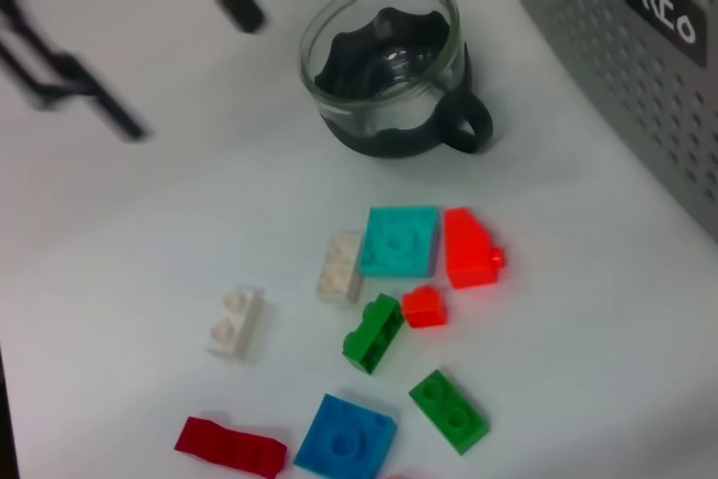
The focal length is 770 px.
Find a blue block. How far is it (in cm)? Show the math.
Position in the image: (348, 441)
Endpoints: (311, 427), (384, 459)
Apparent size = sqrt((384 - 311)^2 + (459 - 427)^2) = 80 px
Physical size: about 3.3 cm
Depth = focal length * physical size / apparent size = 770 * 3.3 / 80 = 31.8 cm
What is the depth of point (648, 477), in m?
0.277
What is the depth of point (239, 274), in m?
0.373
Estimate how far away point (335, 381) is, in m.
0.332
